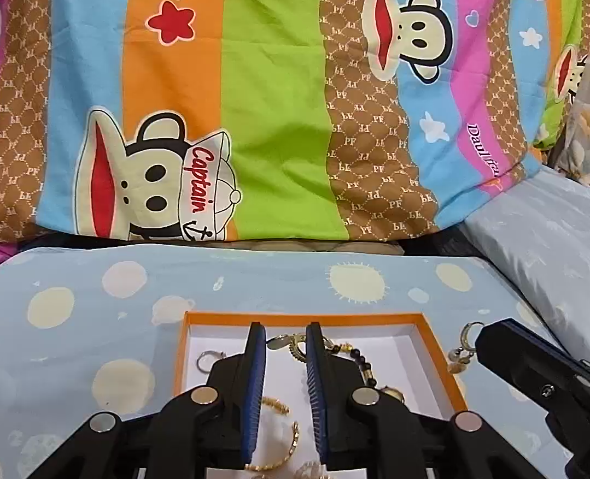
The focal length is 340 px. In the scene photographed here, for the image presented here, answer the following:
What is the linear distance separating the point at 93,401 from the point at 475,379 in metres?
0.32

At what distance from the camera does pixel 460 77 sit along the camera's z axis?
21.38 inches

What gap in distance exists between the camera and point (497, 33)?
0.55 meters

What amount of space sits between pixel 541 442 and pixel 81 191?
1.845ft

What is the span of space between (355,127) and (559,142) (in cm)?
85.0

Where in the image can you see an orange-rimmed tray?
(443, 370)

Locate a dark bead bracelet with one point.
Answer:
[361, 362]

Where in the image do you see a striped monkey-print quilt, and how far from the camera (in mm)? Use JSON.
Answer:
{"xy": [263, 70], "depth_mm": 411}

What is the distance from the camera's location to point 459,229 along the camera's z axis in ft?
1.56

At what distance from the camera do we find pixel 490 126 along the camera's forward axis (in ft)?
1.91

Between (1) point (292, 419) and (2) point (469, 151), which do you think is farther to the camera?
(2) point (469, 151)

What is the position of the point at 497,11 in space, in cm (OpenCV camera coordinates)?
(46.3, -51.6, 52.7)

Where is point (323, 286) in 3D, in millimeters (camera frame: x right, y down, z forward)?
(29, 48, 343)

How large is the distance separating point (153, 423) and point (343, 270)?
0.31 meters

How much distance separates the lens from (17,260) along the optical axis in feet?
0.93

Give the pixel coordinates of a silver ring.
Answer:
[208,360]

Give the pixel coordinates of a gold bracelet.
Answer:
(279, 441)

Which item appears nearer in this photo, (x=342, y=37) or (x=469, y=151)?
(x=342, y=37)

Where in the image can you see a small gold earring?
(293, 346)

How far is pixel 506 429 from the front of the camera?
216 millimetres

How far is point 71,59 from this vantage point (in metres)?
0.30

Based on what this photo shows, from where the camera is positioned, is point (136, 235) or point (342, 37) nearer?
point (136, 235)

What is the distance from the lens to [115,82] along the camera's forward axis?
328 millimetres
